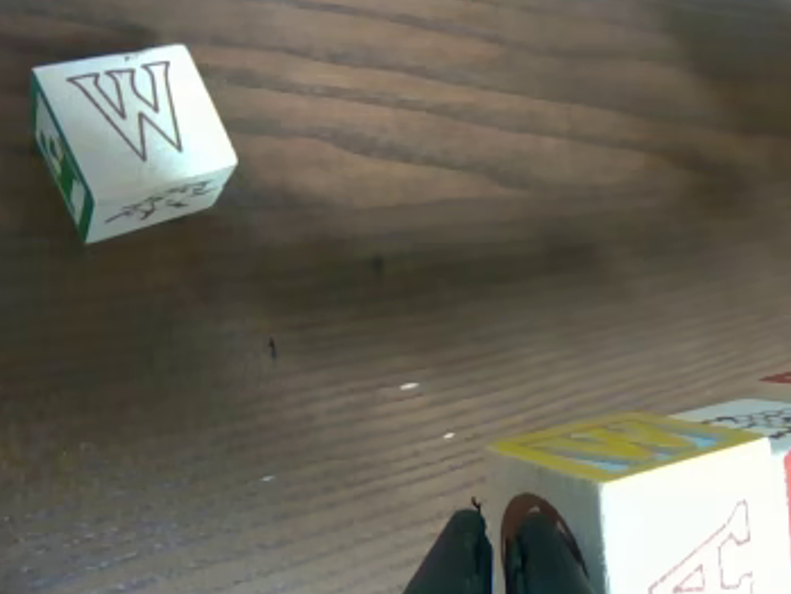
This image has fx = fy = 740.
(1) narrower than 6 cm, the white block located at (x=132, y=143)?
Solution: yes
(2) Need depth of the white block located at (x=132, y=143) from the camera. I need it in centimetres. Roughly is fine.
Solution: 15 cm
